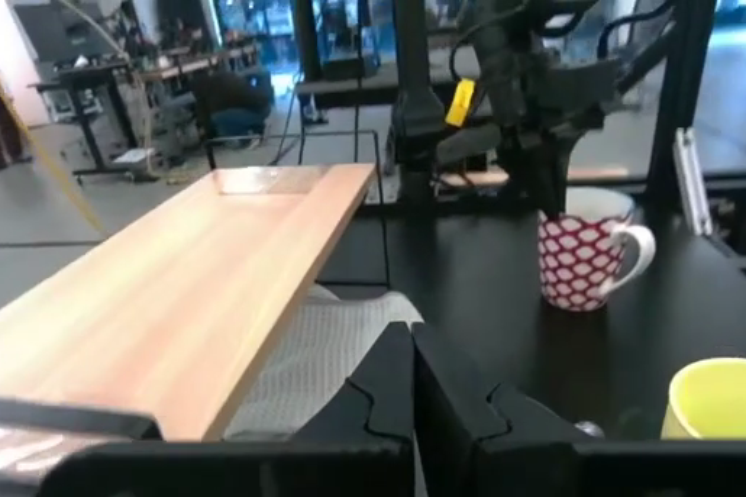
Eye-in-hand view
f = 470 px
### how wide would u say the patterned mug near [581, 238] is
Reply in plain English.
To fit around the patterned mug near [581, 238], the fingers should spread 0.108m.

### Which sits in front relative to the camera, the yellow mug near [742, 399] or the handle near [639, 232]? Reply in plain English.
Out of the yellow mug near [742, 399] and the handle near [639, 232], closest to the camera is the yellow mug.

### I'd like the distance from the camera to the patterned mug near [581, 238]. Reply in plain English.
The scene depth at the patterned mug near [581, 238] is 0.428m.

